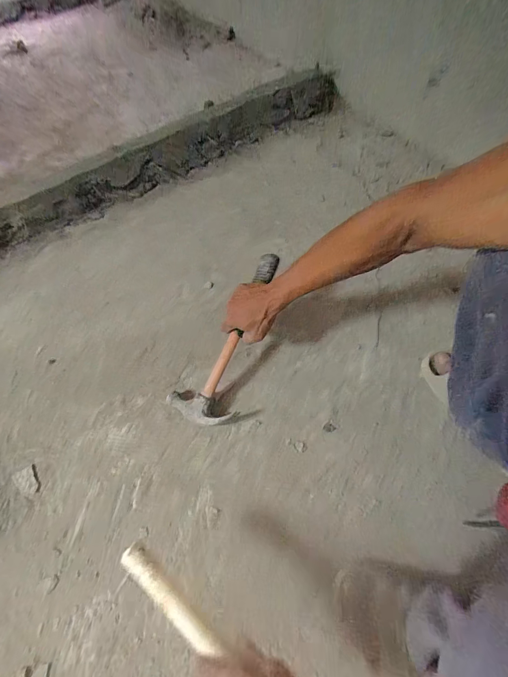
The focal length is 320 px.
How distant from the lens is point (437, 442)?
1.778 feet

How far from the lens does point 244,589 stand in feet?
1.51

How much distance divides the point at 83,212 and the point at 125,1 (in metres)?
1.17

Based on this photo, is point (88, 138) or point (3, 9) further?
point (3, 9)

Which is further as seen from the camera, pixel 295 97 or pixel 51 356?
pixel 295 97

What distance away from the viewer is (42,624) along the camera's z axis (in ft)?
1.50

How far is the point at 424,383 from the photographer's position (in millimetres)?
582

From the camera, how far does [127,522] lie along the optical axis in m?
0.50

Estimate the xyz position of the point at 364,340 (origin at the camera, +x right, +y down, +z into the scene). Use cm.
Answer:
(21.8, 0.4, 63.7)

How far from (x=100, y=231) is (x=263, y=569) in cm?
81.8

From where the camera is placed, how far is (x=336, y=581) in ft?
1.51

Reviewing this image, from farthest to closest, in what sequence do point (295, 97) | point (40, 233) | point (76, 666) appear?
point (295, 97) → point (40, 233) → point (76, 666)

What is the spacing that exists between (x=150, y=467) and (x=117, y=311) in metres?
0.34

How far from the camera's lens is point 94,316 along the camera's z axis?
700mm

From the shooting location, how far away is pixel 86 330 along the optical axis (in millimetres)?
686

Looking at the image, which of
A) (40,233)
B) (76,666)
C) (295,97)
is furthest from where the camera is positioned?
(295,97)

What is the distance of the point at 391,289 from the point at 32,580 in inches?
31.93

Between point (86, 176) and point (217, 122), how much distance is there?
0.55 meters

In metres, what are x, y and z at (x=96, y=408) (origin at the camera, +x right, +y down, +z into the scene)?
(-0.289, 0.128, 0.595)

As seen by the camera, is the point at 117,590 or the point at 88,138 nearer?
the point at 117,590

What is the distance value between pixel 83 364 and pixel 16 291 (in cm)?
25.6

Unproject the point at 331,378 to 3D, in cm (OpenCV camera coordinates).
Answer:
(14.5, 7.5, 60.9)

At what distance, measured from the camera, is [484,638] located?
0.511ft
